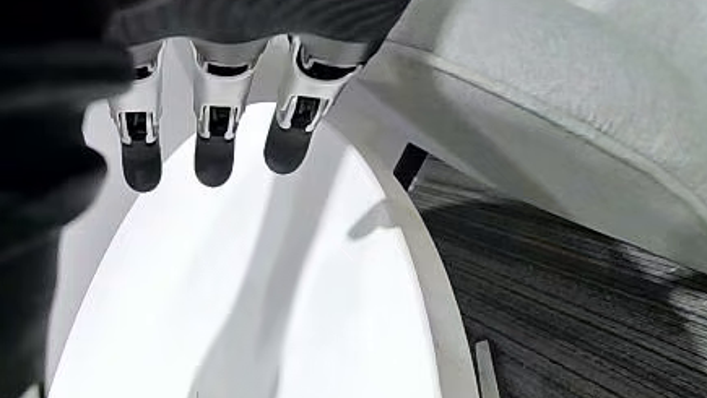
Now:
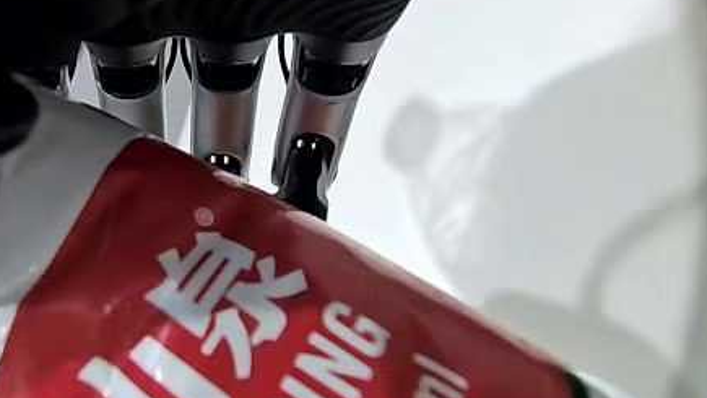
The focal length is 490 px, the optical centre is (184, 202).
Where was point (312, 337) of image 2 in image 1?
out of view
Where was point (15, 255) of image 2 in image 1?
out of view
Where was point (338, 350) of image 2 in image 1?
out of view
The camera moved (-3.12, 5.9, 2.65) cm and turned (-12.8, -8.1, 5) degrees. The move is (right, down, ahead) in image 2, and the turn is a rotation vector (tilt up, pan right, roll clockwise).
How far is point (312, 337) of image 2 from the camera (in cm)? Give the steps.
Same point in image 1: out of view, so can't triangulate
Estimated depth ≈ 7.0 cm
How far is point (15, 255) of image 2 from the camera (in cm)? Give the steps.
Same point in image 1: out of view, so can't triangulate
Estimated depth ≈ 7.7 cm
